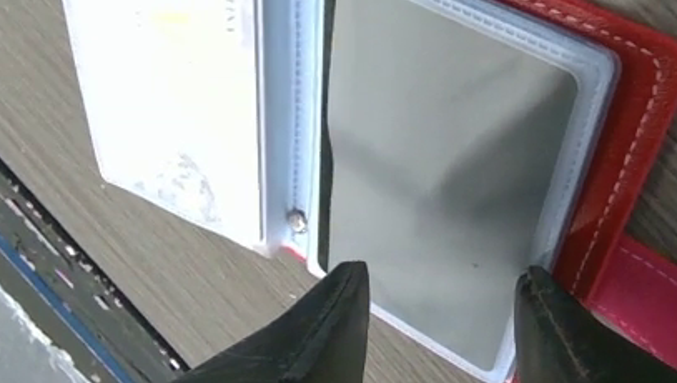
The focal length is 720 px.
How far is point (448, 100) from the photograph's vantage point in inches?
5.19

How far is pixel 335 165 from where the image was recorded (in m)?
0.163

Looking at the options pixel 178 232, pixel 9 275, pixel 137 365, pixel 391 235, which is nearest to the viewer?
pixel 391 235

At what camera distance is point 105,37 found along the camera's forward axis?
0.598ft

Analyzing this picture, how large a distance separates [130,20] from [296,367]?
110 mm

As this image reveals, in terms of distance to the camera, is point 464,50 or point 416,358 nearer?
point 464,50

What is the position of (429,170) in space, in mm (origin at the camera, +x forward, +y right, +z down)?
(144, 19, -4)

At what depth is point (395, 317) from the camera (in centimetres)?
17.6

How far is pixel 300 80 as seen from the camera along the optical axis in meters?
0.161

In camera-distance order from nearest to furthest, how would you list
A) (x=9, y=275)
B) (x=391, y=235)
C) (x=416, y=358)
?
(x=391, y=235) < (x=416, y=358) < (x=9, y=275)

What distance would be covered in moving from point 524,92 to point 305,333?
55 mm

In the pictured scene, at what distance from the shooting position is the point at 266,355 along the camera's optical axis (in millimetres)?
96

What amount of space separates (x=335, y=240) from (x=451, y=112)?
0.057 m

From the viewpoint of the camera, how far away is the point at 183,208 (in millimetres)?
207

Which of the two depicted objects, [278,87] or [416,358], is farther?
[416,358]

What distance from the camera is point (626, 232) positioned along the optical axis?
0.431 ft

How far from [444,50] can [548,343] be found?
0.056 metres

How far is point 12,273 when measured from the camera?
15.45 inches

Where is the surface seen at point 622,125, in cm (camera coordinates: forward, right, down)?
(11.7, 4.8, -1.1)

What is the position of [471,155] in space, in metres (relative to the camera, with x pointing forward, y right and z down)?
(0.134, 0.025, -0.007)

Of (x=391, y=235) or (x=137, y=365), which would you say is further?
(x=137, y=365)

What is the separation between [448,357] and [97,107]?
0.112 m

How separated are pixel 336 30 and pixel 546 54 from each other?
4.4 centimetres
